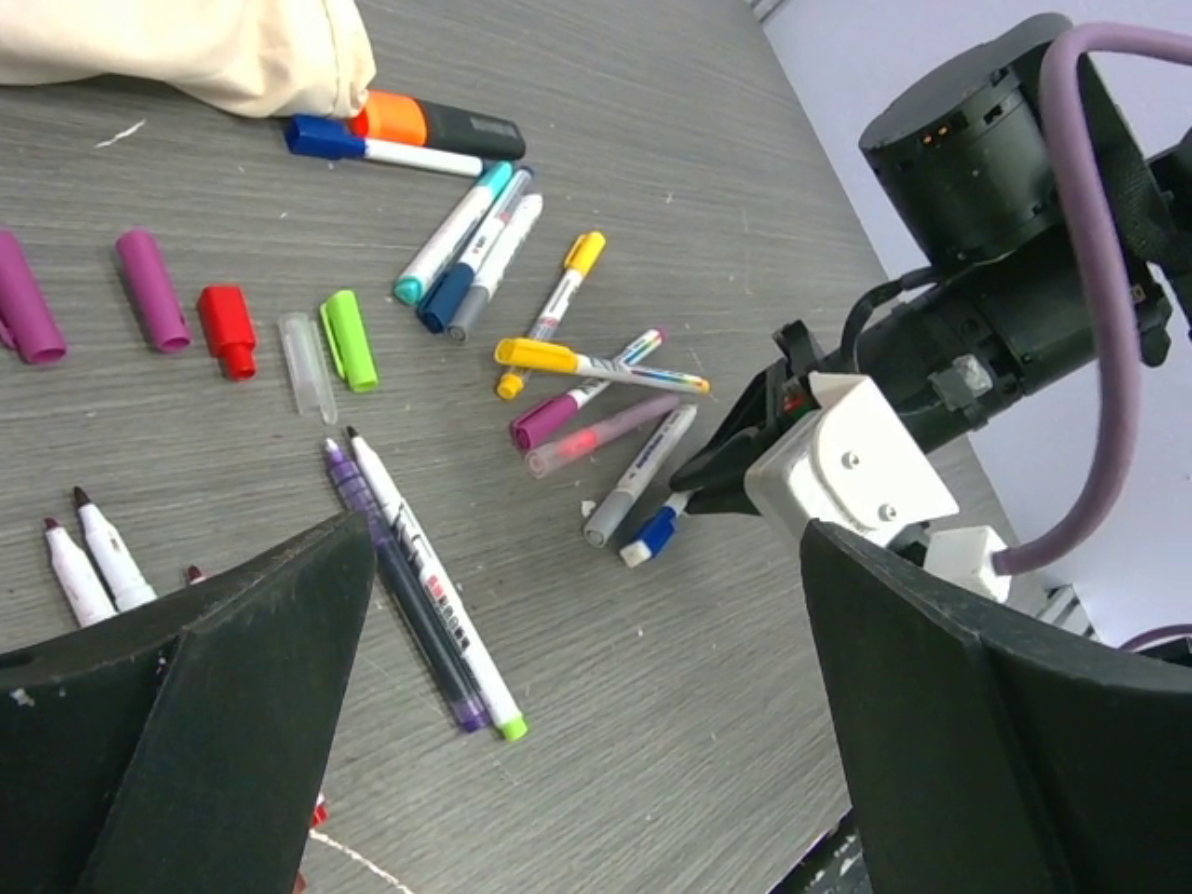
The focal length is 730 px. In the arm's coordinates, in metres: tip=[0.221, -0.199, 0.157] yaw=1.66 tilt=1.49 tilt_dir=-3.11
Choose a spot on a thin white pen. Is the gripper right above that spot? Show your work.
Thin white pen: at (433, 576)
Spot straight below the gripper: (324, 683)
Error right in the picture: about 0.028 m
Error up in the picture: about 0.043 m
Picture right, in the arm's axes = (cos(yaw), sin(yaw)) = (cos(1.66), sin(1.66)) = (-0.089, 0.996)
Picture up, in the arm's axes = (-sin(yaw), cos(yaw)) = (-0.996, -0.089)
Move = error right * picture right + error up * picture up = 0.028 * (-0.089, 0.996) + 0.043 * (-0.996, -0.089) = (-0.045, 0.024) m
New position = tip + move = (0.221, -0.199) + (-0.045, 0.024) = (0.176, -0.175) m
Distance to move = sqrt((-0.045)^2 + 0.024^2) = 0.051 m
Lined up (within 0.02 m)? 0.051 >= 0.02, so no
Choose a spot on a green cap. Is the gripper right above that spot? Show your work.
Green cap: at (341, 311)
Spot straight below the gripper: (324, 683)
Error right in the picture: about -0.031 m, ignoring height (the point only appears right of the landing spot because of the viewpoint)
Error up in the picture: about 0.139 m
Picture right, in the arm's axes = (cos(yaw), sin(yaw)) = (cos(1.66), sin(1.66)) = (-0.089, 0.996)
Picture up, in the arm's axes = (-sin(yaw), cos(yaw)) = (-0.996, -0.089)
Move = error right * picture right + error up * picture up = -0.031 * (-0.089, 0.996) + 0.139 * (-0.996, -0.089) = (-0.136, -0.043) m
New position = tip + move = (0.221, -0.199) + (-0.136, -0.043) = (0.085, -0.242) m
Distance to move = sqrt((-0.136)^2 + (-0.043)^2) = 0.143 m
Lined up (within 0.02 m)? 0.143 >= 0.02, so no
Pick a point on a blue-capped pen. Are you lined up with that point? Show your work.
Blue-capped pen: at (656, 531)
Spot straight below the gripper: (324, 683)
Error right in the picture: about 0.134 m
Error up in the picture: about 0.092 m
Picture right, in the arm's axes = (cos(yaw), sin(yaw)) = (cos(1.66), sin(1.66)) = (-0.089, 0.996)
Picture up, in the arm's axes = (-sin(yaw), cos(yaw)) = (-0.996, -0.089)
Move = error right * picture right + error up * picture up = 0.134 * (-0.089, 0.996) + 0.092 * (-0.996, -0.089) = (-0.104, 0.125) m
New position = tip + move = (0.221, -0.199) + (-0.104, 0.125) = (0.117, -0.074) m
Distance to move = sqrt((-0.104)^2 + 0.125^2) = 0.163 m
Lined up (within 0.02 m)? 0.163 >= 0.02, so no
